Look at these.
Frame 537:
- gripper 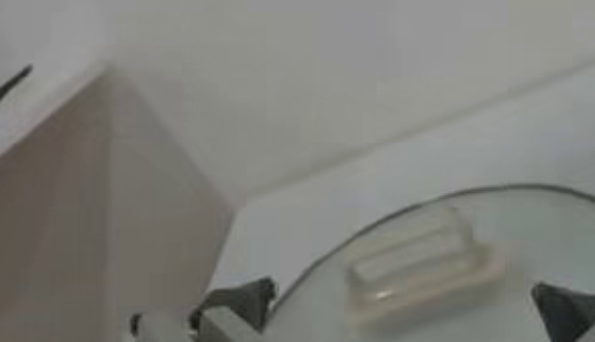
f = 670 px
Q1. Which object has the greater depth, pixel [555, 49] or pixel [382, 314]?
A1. pixel [555, 49]

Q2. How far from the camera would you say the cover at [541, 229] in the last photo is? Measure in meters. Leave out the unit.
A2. 0.462

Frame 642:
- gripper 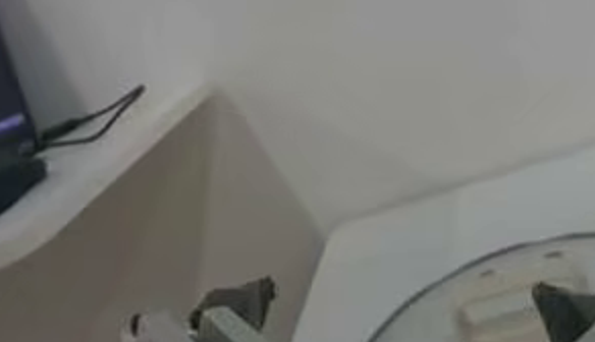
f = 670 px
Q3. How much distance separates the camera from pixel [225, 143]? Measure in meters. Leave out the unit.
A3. 0.757

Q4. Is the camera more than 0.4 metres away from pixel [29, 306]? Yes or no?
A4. Yes.

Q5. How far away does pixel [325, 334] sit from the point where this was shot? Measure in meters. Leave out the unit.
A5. 0.569

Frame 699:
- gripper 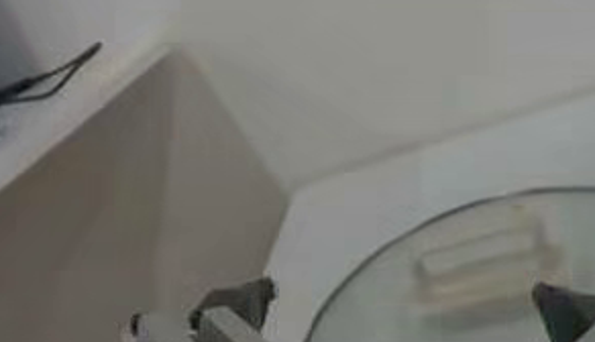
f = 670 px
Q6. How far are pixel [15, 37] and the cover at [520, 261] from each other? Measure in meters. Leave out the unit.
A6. 0.592

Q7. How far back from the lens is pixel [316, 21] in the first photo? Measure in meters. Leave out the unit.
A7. 0.667

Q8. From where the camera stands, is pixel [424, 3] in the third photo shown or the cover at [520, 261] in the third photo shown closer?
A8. cover at [520, 261] in the third photo shown

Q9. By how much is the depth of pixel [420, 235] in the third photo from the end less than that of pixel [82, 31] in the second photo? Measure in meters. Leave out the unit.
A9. 0.327

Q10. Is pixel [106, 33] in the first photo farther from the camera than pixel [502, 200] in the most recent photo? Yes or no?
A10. Yes.

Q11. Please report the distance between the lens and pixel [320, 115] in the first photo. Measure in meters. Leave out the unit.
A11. 0.710

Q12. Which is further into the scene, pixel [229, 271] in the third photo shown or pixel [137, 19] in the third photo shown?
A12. pixel [229, 271] in the third photo shown

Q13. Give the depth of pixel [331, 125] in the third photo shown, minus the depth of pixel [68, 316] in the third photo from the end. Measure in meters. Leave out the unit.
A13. -0.126

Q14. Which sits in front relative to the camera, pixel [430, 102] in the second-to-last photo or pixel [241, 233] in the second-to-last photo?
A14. pixel [430, 102] in the second-to-last photo

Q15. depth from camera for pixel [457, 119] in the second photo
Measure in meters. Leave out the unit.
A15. 0.681

